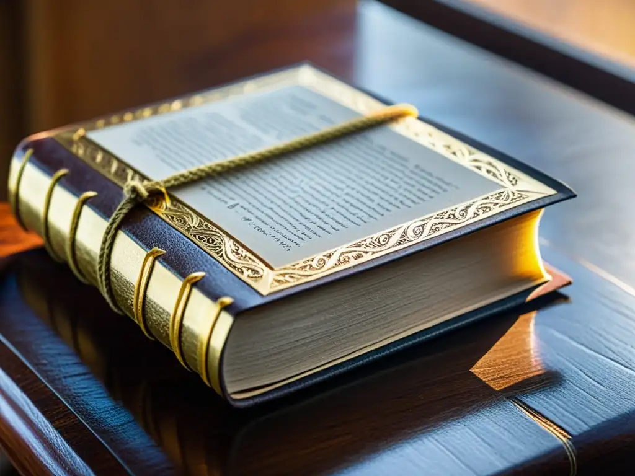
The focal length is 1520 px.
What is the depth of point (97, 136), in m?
0.693
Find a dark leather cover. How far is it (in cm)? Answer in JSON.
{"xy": [236, 287], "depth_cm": 56.3}
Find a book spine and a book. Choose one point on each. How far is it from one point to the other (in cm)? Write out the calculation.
Book spine: pixel (128, 281), depth ≈ 60.3 cm
Book: pixel (291, 228), depth ≈ 60.2 cm
Gap across the image ≈ 6.8 cm
Depth gap = 60.3 − 60.2 = 0.1 cm
Straight-line distance = √(gap across the image² + depth gap²) = √(6.8² + 0.1²) = 6.8 cm
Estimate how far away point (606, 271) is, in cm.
68.7
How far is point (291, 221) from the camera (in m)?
0.608
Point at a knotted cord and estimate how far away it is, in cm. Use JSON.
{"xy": [219, 167], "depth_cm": 65.1}
